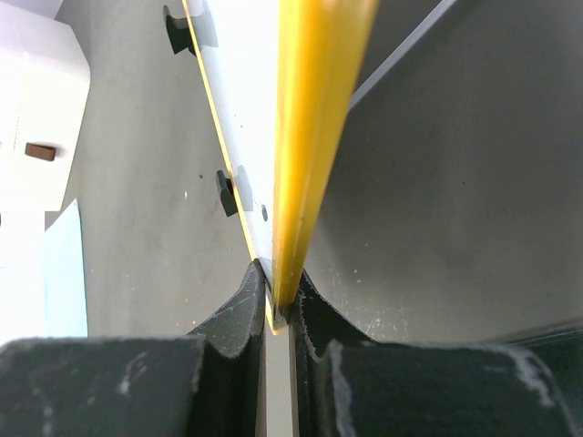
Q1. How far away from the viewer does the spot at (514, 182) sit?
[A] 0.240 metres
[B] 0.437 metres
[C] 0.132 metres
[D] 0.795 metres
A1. [C]

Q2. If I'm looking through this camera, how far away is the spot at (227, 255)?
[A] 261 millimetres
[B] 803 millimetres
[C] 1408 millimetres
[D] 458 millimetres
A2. [A]

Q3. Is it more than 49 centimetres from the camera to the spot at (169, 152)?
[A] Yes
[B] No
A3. [B]

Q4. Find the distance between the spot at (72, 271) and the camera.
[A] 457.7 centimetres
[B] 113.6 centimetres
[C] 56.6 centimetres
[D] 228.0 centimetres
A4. [C]

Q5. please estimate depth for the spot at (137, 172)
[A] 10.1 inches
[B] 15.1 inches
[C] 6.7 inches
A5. [B]

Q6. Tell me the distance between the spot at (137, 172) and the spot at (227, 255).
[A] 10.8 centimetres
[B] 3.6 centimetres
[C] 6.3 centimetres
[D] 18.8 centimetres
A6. [D]

